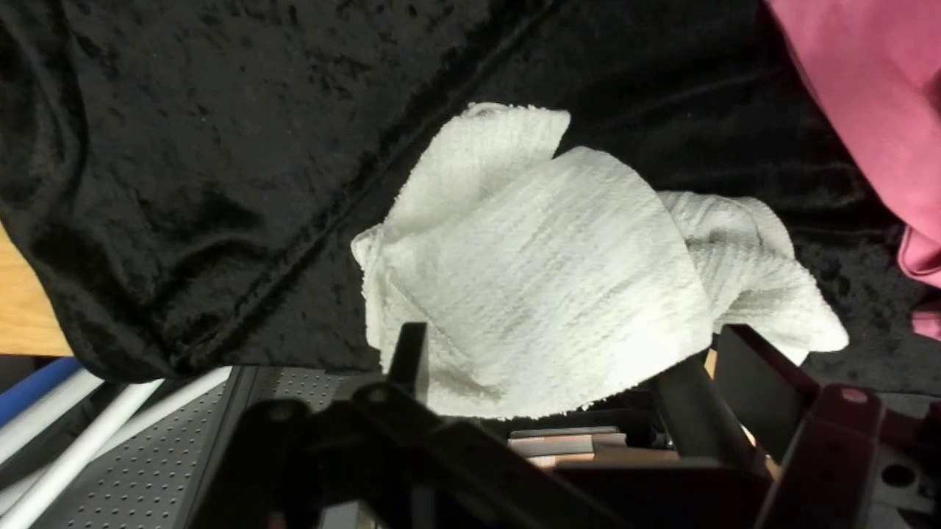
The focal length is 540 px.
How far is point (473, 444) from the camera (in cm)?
9.1
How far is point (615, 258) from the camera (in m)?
0.211
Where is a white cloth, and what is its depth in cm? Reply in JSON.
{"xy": [573, 276], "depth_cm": 20.8}
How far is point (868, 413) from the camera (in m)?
0.109
